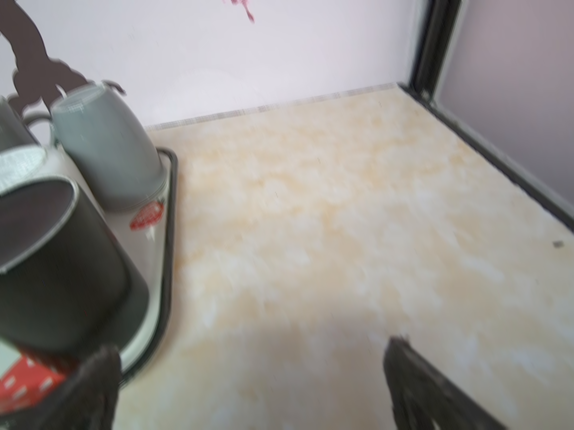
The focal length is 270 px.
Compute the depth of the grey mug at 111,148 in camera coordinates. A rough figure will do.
225 mm.
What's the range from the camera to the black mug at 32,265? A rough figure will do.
110 mm.
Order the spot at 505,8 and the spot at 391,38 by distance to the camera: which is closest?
The spot at 505,8.
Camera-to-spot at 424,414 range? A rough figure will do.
87 mm.
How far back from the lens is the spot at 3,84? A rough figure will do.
364 mm.
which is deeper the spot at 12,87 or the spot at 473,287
The spot at 12,87.
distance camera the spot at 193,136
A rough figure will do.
372 mm.
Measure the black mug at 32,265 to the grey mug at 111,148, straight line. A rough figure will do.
146 mm.
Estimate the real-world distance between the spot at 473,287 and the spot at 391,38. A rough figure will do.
386 mm.
